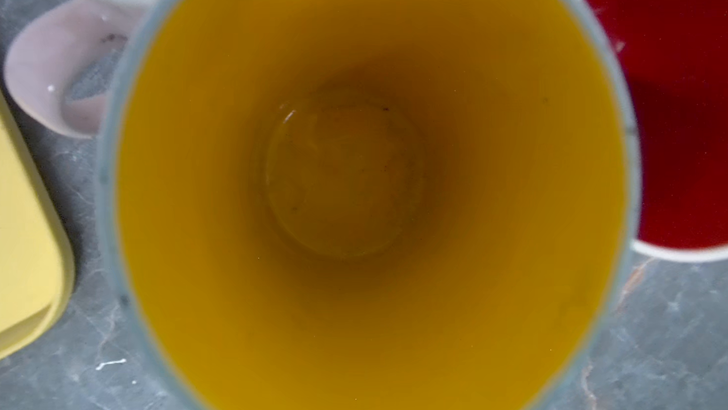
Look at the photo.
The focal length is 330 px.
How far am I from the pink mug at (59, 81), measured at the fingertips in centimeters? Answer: 10.6
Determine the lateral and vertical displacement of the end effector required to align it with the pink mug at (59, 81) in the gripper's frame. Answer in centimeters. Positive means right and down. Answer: -7.7, -6.8
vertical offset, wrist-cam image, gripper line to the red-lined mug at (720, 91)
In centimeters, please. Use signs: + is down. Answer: -6.0
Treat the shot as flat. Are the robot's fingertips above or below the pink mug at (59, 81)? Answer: Below.
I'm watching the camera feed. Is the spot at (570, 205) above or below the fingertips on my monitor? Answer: Above.
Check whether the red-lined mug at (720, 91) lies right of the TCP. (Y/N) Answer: Y.
